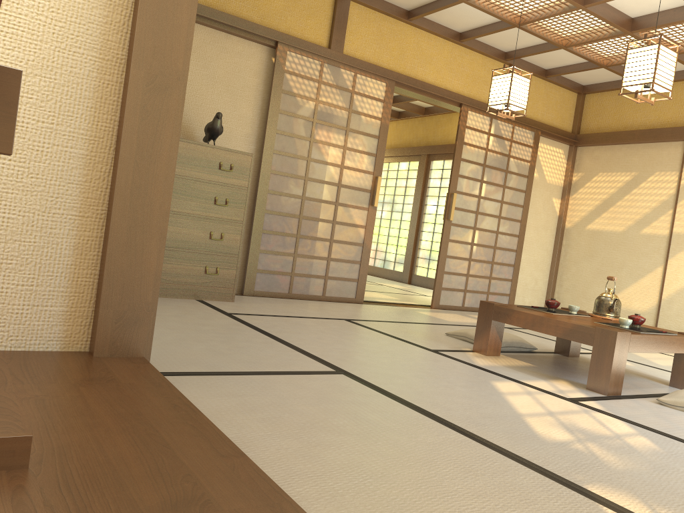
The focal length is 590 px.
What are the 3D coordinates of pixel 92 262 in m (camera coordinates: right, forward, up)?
(-0.85, 2.01, -0.02)

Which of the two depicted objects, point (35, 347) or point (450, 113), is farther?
point (450, 113)

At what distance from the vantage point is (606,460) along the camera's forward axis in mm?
2072

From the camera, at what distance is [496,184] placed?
270 inches

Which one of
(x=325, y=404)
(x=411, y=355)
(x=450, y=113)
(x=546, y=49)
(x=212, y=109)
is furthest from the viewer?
(x=450, y=113)

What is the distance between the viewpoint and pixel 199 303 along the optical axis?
4.39m

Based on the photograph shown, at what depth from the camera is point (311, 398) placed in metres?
2.32

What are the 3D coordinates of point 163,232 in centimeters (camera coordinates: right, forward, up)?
(-62, 205, 8)

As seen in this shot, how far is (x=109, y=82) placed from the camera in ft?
6.48

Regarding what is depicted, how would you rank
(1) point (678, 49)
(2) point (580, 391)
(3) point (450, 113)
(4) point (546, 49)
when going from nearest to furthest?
(2) point (580, 391), (1) point (678, 49), (4) point (546, 49), (3) point (450, 113)

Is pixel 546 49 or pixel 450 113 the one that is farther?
pixel 450 113

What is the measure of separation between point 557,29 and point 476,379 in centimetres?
427

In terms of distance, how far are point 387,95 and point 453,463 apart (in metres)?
4.65

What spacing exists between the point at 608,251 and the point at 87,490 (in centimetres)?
714

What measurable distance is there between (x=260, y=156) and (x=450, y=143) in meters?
5.05

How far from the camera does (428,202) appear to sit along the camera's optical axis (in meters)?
9.97

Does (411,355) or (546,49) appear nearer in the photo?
(411,355)

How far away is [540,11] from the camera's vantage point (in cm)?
549

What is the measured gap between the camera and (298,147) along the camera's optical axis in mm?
5438

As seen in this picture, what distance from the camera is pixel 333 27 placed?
556cm

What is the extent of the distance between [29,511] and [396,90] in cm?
571

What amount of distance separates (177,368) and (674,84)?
6549 millimetres

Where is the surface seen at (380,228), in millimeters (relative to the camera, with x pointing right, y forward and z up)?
(715, 11026, 528)
